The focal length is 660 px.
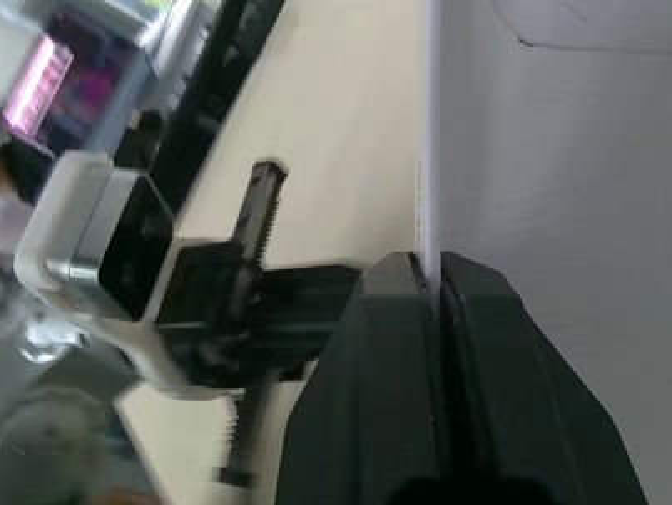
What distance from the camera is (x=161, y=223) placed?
8.67 inches

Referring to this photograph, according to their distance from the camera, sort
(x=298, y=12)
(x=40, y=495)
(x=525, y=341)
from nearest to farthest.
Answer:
(x=525, y=341) → (x=40, y=495) → (x=298, y=12)

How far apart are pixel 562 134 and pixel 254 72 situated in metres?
0.693

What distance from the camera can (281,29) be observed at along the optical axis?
73.6 cm

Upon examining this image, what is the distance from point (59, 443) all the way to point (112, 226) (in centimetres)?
15.2

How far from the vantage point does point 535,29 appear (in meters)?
0.114

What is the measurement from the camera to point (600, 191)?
108mm

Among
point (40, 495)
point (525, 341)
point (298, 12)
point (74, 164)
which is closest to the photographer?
point (525, 341)

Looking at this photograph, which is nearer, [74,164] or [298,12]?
[74,164]

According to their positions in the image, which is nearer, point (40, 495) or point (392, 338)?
point (392, 338)

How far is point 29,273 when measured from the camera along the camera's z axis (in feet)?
0.647

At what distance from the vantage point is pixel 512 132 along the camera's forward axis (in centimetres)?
10.9

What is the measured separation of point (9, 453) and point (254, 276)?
0.151m

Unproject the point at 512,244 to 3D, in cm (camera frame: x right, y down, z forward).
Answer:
(2.8, -0.1, 10.5)

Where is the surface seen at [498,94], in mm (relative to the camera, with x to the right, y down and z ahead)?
(28, -27, 111)

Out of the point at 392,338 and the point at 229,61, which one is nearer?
the point at 392,338

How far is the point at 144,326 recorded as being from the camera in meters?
0.215

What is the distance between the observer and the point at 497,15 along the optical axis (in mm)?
114

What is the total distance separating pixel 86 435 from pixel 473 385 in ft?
0.933

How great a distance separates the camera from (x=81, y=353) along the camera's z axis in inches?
10.87

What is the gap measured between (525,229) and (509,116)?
2.0 cm

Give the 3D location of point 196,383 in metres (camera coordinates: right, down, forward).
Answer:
(-0.049, 0.046, 0.237)

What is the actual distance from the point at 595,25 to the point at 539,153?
0.090 feet
